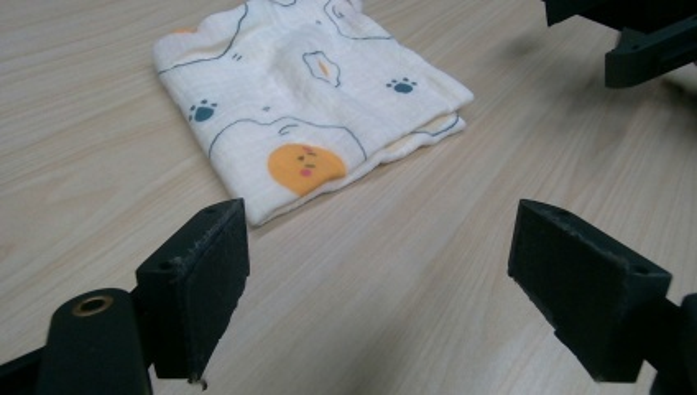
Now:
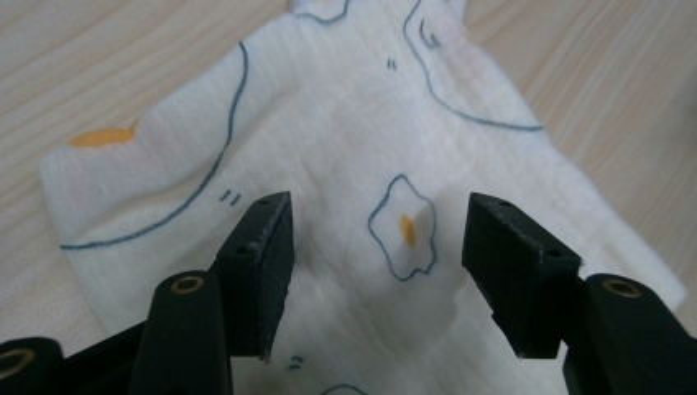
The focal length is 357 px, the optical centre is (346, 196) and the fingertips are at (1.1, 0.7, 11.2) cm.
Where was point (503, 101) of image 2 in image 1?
[373, 29]
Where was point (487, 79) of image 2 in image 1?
[366, 23]
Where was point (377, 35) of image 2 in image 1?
[310, 10]
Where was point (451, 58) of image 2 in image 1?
[349, 20]
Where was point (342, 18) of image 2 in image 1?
[293, 4]
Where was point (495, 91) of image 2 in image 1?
[369, 26]
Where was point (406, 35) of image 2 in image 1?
[326, 11]
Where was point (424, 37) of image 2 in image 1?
[335, 13]
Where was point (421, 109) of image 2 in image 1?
[334, 37]
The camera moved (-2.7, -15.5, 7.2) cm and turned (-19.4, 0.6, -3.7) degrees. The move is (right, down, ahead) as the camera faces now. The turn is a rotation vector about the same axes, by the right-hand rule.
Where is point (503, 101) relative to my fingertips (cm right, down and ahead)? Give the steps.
Match in image 1: (373, 29)
Lens distortion: small
Without the rotation = (373, 29) rotated by (19.4, -0.6, 3.7) degrees = (394, -151)
Disparity in y = -151 - 101 = -252 px
Pixels from centre = -151 - 196 = -347 px
Depth = (focal length · move down - pixels from centre · move ahead) / disparity = (357 · (-15.5) - (-347) · 7.2) / (-252) = (-5533.5 - (-2498.4)) / (-252) = -3035.1 / (-252) = 12.0 cm
Right of the camera = (x - centre x) · depth / focal length = (503 - 346) · 12.0 / 357 = 5.3 cm
Down from the camera = (y - centre y) · depth / focal length = (101 - 196) · 12.0 / 357 = -3.2 cm
From the fingertips = (right, down, depth) - fingertips = (5.3, -3.2, 12.0) - (1.1, 0.7, 11.2) = (4.2, -3.9, 0.8) cm
Between the fingers? no
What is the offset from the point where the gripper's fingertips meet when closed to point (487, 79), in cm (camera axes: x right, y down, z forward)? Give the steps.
Match in image 1: (366, 23)
Lens distortion: small
Without the rotation = (366, 23) rotated by (19.4, -0.6, 3.7) degrees = (386, -162)
Disparity in y = -162 - 79 = -241 px
Pixels from centre = -162 - 196 = -358 px
Depth = (focal length · move down - pixels from centre · move ahead) / disparity = (357 · (-15.5) - (-358) · 7.2) / (-241) = (-5533.5 - (-2577.6)) / (-241) = -2955.9 / (-241) = 12.3 cm
Right of the camera = (x - centre x) · depth / focal length = (487 - 346) · 12.3 / 357 = 4.9 cm
Down from the camera = (y - centre y) · depth / focal length = (79 - 196) · 12.3 / 357 = -4.0 cm
From the fingertips = (right, down, depth) - fingertips = (4.9, -4.0, 12.3) - (1.1, 0.7, 11.2) = (3.8, -4.7, 1.1) cm
Between the fingers? no
